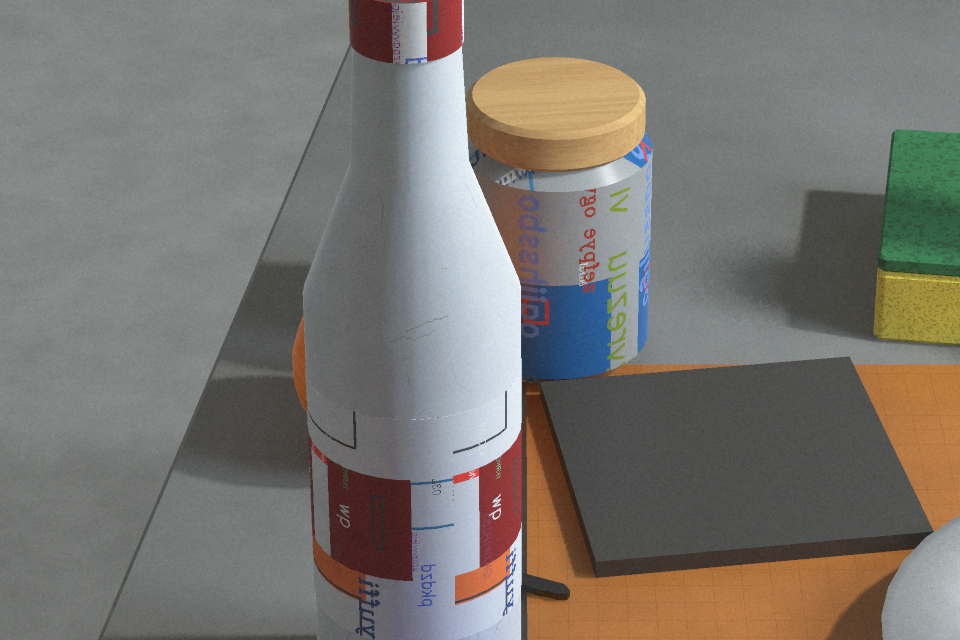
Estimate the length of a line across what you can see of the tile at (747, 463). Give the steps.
Physical size ≈ 10.9 cm
Opposite edges: (566, 480), (894, 450)
Size in pixels = sqrt((894 - 566)^2 + (480 - 450)^2) = 329 px
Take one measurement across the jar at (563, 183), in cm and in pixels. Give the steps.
Physical size ≈ 11.0 cm
Opposite edges: (549, 57), (585, 377)
Size in pixels = sqrt((585 - 549)^2 + (377 - 57)^2) = 322 px
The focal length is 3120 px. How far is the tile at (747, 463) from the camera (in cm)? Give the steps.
Distance = focal length * physical size / size in pixels = 3120 * 10.9 / 329 = 103.4 cm
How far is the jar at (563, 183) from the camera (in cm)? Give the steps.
Distance = focal length * physical size / size in pixels = 3120 * 11.0 / 322 = 106.6 cm
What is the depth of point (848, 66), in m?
1.291
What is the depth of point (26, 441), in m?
2.627
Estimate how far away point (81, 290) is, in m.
2.847
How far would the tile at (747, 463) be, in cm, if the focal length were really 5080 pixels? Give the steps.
Distance = focal length * physical size / size in pixels = 5080 * 10.9 / 329 = 168.3 cm
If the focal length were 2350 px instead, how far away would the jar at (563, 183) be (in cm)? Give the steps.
Distance = focal length * physical size / size in pixels = 2350 * 11.0 / 322 = 80.3 cm
